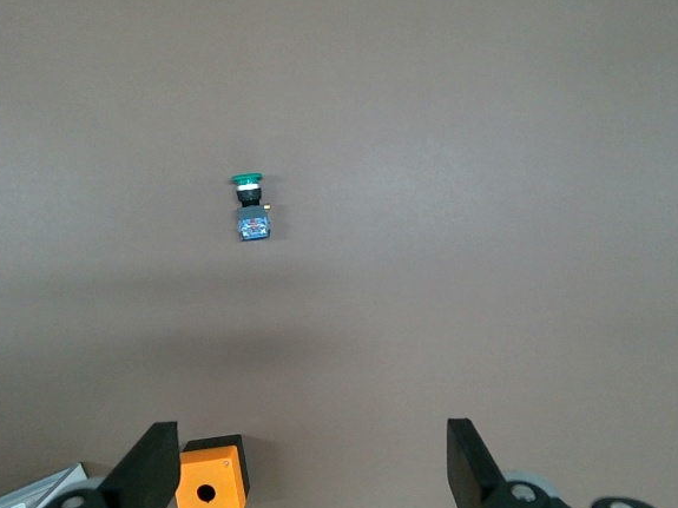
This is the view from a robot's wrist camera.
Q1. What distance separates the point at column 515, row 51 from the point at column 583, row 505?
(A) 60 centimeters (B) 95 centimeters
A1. (A)

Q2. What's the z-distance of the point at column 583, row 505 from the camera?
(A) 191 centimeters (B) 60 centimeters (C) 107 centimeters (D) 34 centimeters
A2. (B)

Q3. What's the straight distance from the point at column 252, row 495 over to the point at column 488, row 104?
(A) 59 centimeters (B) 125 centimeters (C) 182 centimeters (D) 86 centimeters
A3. (A)

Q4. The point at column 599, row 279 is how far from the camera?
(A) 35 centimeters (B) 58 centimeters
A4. (B)

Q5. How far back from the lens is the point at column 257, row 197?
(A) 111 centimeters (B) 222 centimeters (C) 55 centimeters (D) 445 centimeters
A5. (C)

